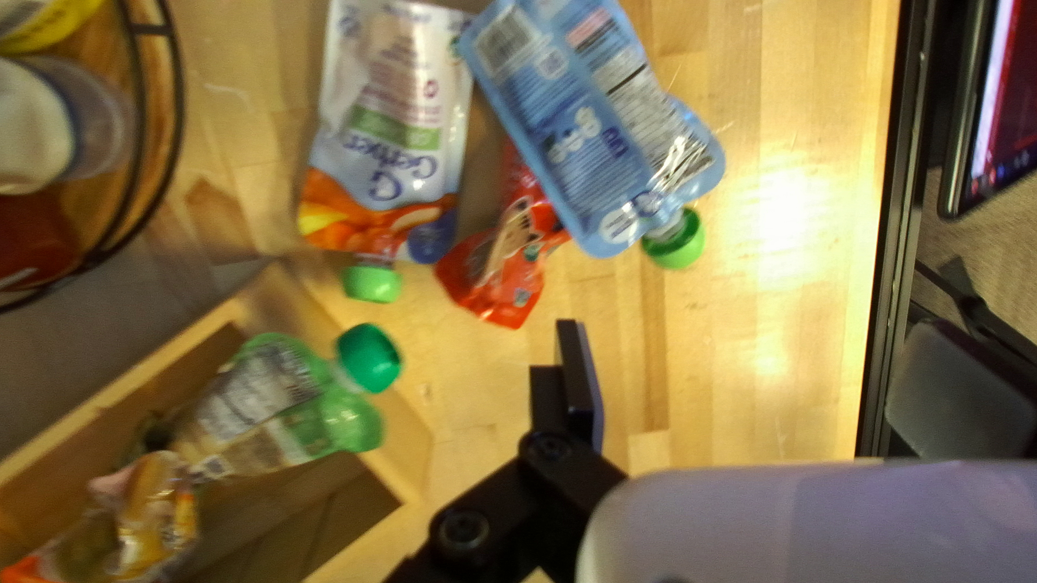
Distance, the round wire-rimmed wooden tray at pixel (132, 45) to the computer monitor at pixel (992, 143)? 423mm.
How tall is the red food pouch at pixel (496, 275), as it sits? 49mm.
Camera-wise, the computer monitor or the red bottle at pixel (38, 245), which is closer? The red bottle.
